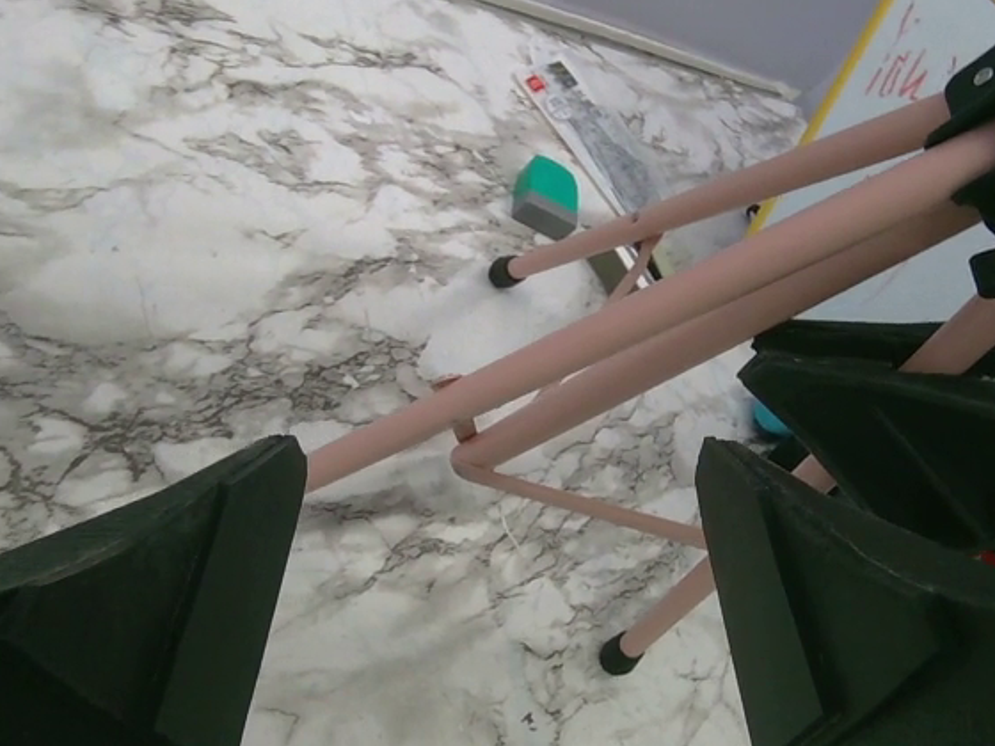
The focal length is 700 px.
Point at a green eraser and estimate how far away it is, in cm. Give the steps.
Location: (546, 180)
Endpoints: (519, 175), (575, 190)
Size in the image = √((575 - 519)² + (190 - 175)²) = 58 px
Actual size ≈ 4.3 cm
Depth = focal length × actual size / size in the image = 700 × 4.3 / 58 = 51.9 cm
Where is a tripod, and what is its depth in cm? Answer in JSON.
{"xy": [992, 150], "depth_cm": 15.7}
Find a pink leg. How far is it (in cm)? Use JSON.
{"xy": [905, 190], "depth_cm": 16.2}
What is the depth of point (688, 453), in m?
0.49
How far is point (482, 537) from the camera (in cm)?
37.5
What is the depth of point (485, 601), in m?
0.36
